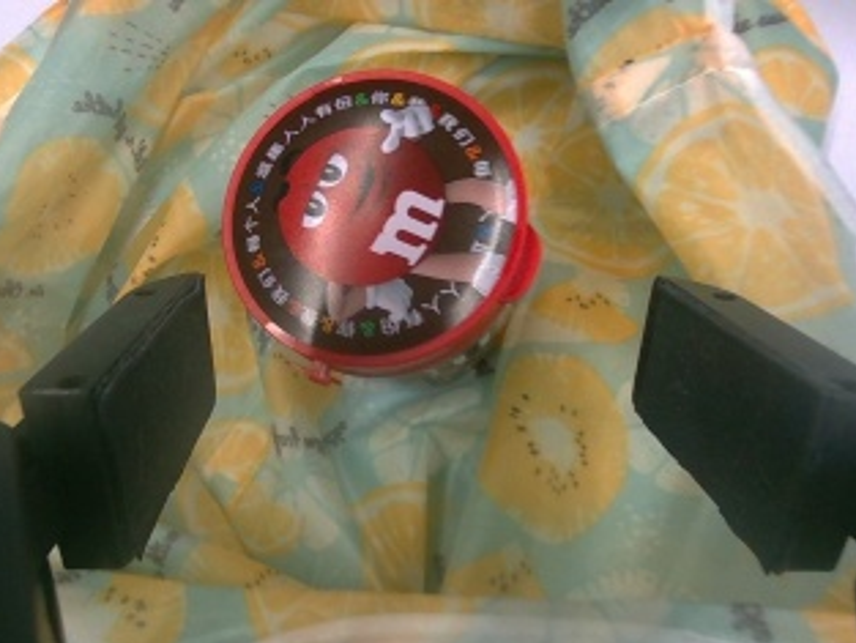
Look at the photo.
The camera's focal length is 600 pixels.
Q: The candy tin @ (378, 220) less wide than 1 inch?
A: no
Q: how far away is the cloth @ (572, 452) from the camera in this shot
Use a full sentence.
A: The z-distance from the camera to the cloth @ (572, 452) is 6.0 inches.
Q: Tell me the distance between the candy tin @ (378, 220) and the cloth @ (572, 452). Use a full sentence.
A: A straight line from the candy tin @ (378, 220) to the cloth @ (572, 452) would be 3.1 inches long.
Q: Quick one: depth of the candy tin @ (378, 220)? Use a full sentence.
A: Relative to the camera, the candy tin @ (378, 220) sits at a depth of 4.8 inches.
